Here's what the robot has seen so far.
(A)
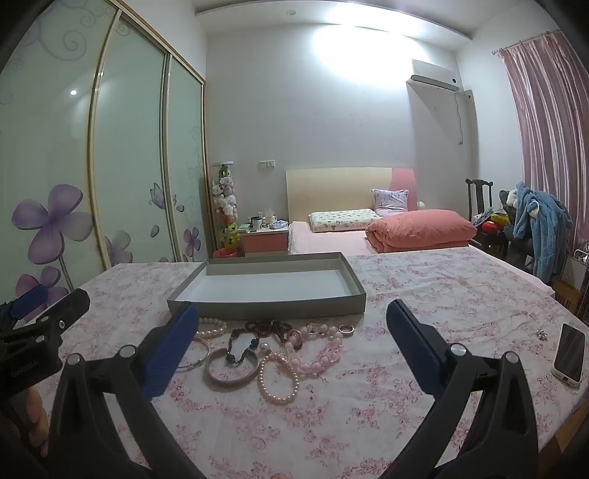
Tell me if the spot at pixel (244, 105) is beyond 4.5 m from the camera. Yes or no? no
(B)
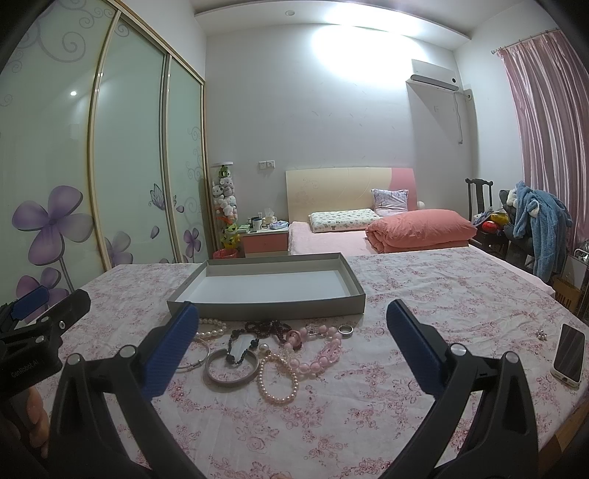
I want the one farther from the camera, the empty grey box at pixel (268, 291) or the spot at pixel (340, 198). Ranking the empty grey box at pixel (268, 291) and the spot at pixel (340, 198) by depth, the farther comes out as the spot at pixel (340, 198).
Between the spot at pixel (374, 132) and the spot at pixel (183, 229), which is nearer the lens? The spot at pixel (183, 229) and the spot at pixel (374, 132) differ in depth, and the closer of them is the spot at pixel (183, 229).
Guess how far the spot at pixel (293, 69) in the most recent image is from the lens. Looking through the camera, the spot at pixel (293, 69) in the most recent image is about 2.07 m away.
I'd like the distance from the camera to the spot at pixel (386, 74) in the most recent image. Measured from the camera, the spot at pixel (386, 74) in the most recent image is 2.06 m away.
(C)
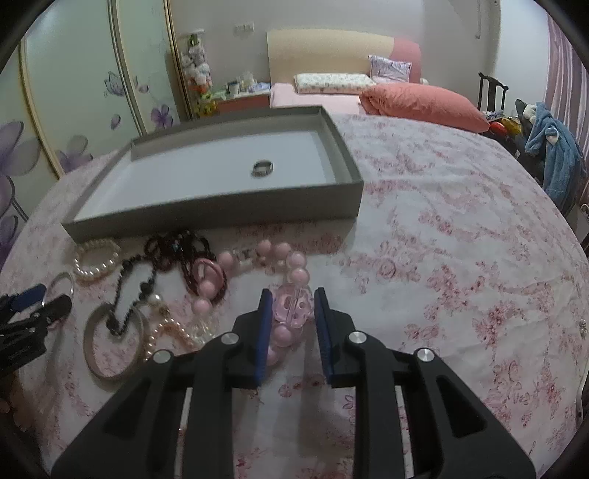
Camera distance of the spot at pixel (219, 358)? From where the picture was taken, the spot at pixel (219, 358) is about 0.06 m away.
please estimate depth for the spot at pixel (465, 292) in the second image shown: The spot at pixel (465, 292) in the second image shown is at a depth of 0.34 m.
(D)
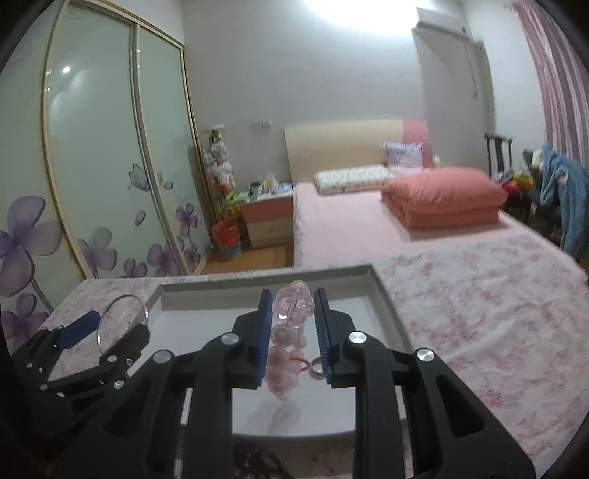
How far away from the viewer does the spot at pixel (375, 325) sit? Relative to the camera, the spot at pixel (375, 325) sits at a depth of 0.23 m.
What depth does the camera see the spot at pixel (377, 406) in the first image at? Looking through the camera, the spot at pixel (377, 406) in the first image is about 0.17 m away.
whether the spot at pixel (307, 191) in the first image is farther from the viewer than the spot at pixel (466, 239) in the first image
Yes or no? yes
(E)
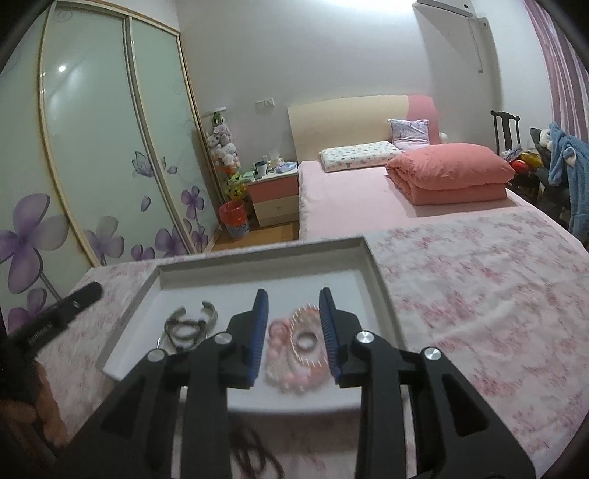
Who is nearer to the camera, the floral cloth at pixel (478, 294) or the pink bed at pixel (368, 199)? Weighing the floral cloth at pixel (478, 294) against the pink bed at pixel (368, 199) for camera distance, the nearer is the floral cloth.
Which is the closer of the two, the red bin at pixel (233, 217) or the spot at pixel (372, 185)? Between the red bin at pixel (233, 217) and the spot at pixel (372, 185), the one that comes first in depth is the spot at pixel (372, 185).
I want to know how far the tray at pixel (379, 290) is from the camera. Seen from the camera, the tray at pixel (379, 290) lies at a depth of 0.22 m.
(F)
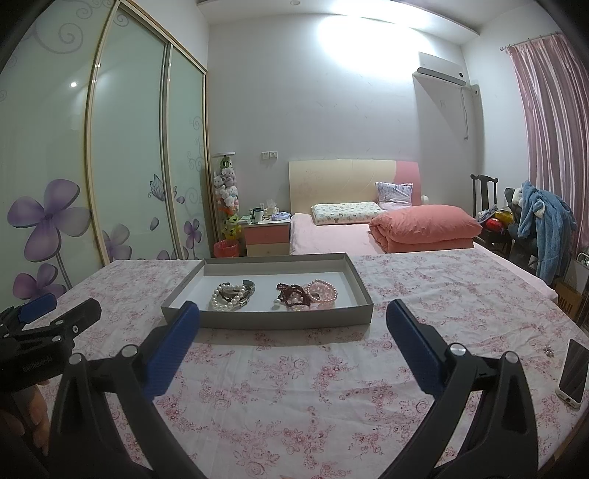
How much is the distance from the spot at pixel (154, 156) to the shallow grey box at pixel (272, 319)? The actual distance between the spot at pixel (154, 156) and the shallow grey box at pixel (272, 319) is close to 1.60 m.
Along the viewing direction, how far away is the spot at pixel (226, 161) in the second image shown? By my estimate, the spot at pixel (226, 161) in the second image shown is 2.34 m from the camera.
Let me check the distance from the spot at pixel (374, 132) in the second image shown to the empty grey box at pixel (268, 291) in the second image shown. As the crow flies, the spot at pixel (374, 132) in the second image shown to the empty grey box at pixel (268, 291) in the second image shown is 2.46 m.
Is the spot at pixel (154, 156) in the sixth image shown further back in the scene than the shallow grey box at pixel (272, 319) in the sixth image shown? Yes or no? yes
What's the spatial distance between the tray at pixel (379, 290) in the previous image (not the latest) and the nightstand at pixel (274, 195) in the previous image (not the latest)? distance from the tray at pixel (379, 290) in the previous image (not the latest) to the nightstand at pixel (274, 195) in the previous image (not the latest) is roughly 1.83 m
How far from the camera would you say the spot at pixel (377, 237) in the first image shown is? The distance from the camera to the spot at pixel (377, 237) in the first image shown is 1.50 m.
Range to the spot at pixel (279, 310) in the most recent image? The camera sees the spot at pixel (279, 310) in the most recent image at a depth of 0.36 m.
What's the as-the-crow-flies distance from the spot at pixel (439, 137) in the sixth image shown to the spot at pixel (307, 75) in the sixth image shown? The segment joining the spot at pixel (439, 137) in the sixth image shown and the spot at pixel (307, 75) in the sixth image shown has a length of 1.75 m.
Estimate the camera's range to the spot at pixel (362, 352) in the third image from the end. The spot at pixel (362, 352) in the third image from the end appears at a camera distance of 0.07 m.
